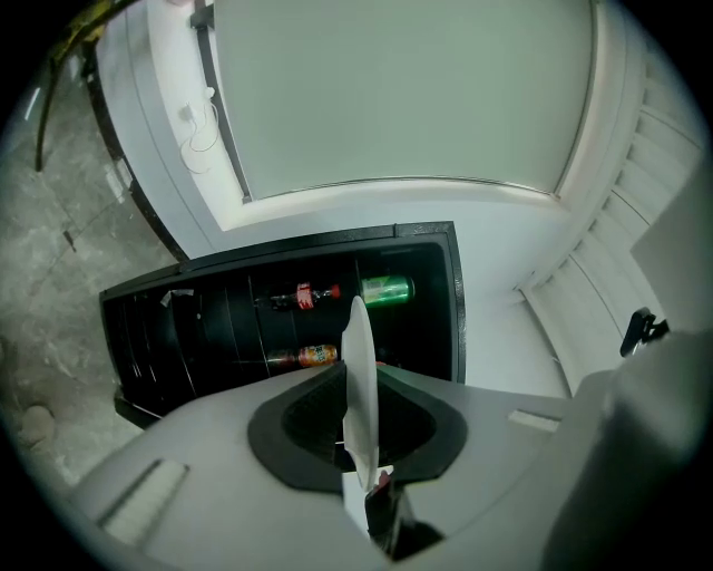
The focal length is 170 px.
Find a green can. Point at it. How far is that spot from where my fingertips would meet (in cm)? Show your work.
Where the fingertips would meet: at (368, 359), depth ≈ 11.0 cm
Green can: at (384, 290), depth ≈ 32.7 cm
Forward = object depth − fingertip depth = 32.7 − 11.0 = 21.7 cm
Right of the fingertips ≈ 4.6 cm
Down from the fingertips ≈ -3.7 cm
Straight-line distance = √(forward² + right² + down²) = √(21.7² + 4.6² + (-3.7)²) = 22.5 cm
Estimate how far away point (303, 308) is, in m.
0.355
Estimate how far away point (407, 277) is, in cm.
34.1
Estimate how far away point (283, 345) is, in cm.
48.8
